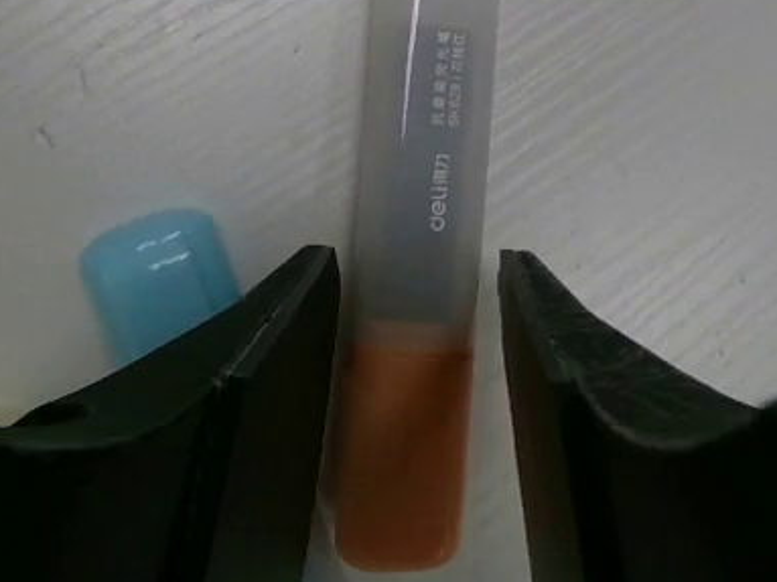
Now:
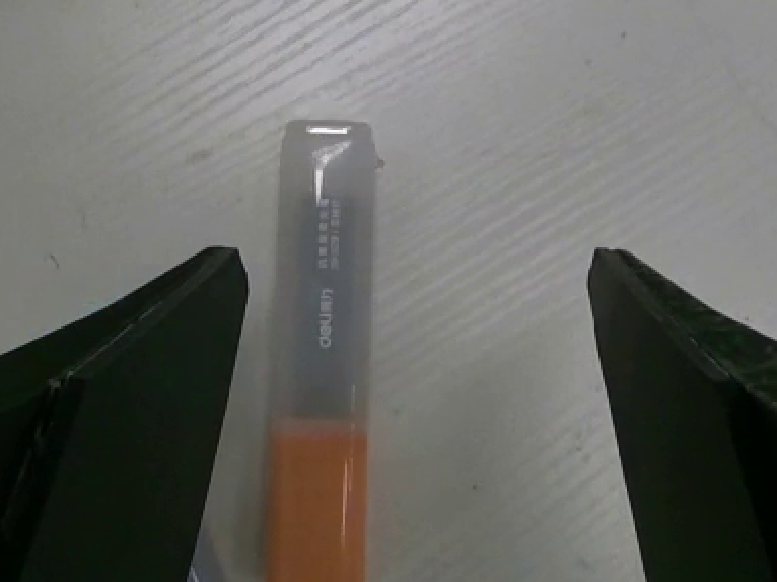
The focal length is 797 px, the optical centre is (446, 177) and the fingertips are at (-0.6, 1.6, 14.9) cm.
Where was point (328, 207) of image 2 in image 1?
[448, 44]
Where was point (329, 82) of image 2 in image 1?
out of view
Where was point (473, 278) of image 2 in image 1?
[598, 149]
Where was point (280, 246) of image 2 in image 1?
[365, 104]
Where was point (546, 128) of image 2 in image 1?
out of view
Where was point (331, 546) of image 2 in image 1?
[426, 490]
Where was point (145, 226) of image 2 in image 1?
[170, 87]
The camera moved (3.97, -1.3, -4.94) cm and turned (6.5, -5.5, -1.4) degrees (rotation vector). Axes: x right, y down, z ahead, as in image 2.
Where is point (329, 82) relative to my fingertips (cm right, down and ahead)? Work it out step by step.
In image 1: out of view, so can't triangulate
Depth: about 20.8 cm
Right of the camera = (x - centre x) * depth / focal length = (329 - 446) * 20.8 / 797 = -3.1 cm
Down from the camera = (y - centre y) * depth / focal length = (82 - 177) * 20.8 / 797 = -2.5 cm
Offset = (right, down, depth) - fingertips = (-3.1, -2.5, 20.8) - (-0.6, 1.6, 14.9) = (-2.5, -4.1, 5.9) cm
Would the fingertips close on that exact spot? no
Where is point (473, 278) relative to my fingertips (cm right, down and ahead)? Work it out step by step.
In image 1: (598, 149)
Lens distortion: small
Without the rotation = (598, 149) rotated by (-6.5, 5.5, 1.4) degrees = (679, 245)
Shift in x = 679 - 473 = 206 px
Pixels from centre = 679 - 446 = 233 px
Depth = (focal length * move right - pixels from centre * move ahead) / shift = (797 * 3.97 - 233 * (-4.94)) / 206 = (3164.09 - (-1151.02)) / 206 = 4315.11 / 206 = 20.9 cm
Right of the camera = (x - centre x) * depth / focal length = (473 - 446) * 20.9 / 797 = 0.7 cm
Down from the camera = (y - centre y) * depth / focal length = (278 - 177) * 20.9 / 797 = 2.6 cm
Offset = (right, down, depth) - fingertips = (0.7, 2.6, 20.9) - (-0.6, 1.6, 14.9) = (1.3, 1.0, 6.0) cm
Would the fingertips close on that exact spot? no
